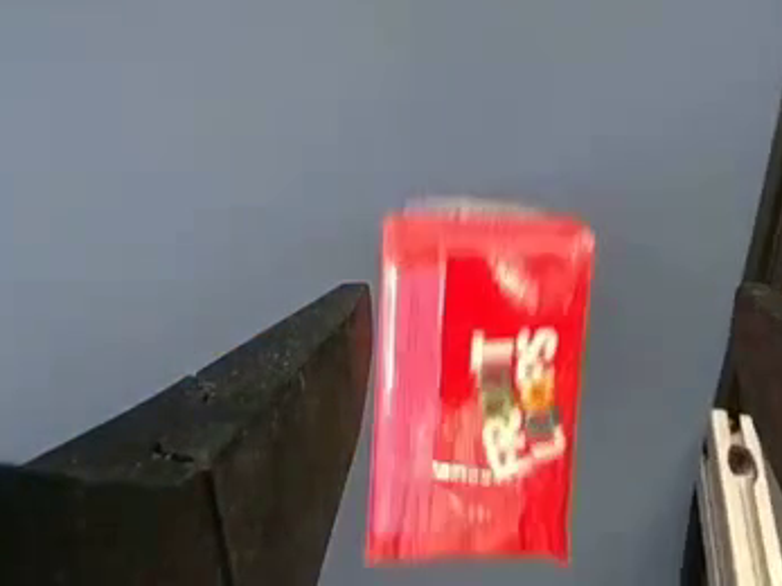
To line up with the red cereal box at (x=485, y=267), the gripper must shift left.
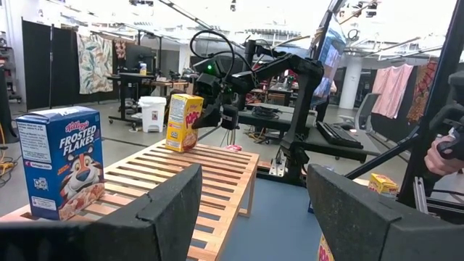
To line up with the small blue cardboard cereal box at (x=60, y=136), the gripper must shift left.
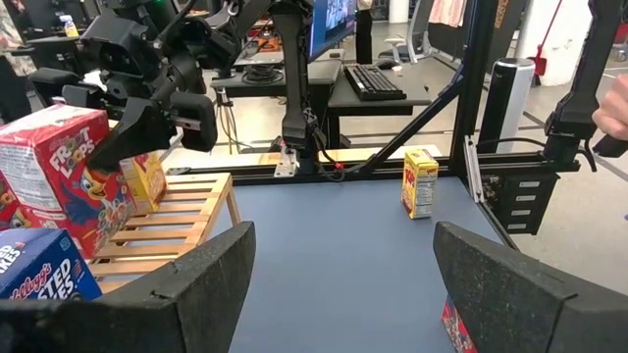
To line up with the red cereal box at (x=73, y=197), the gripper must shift left.
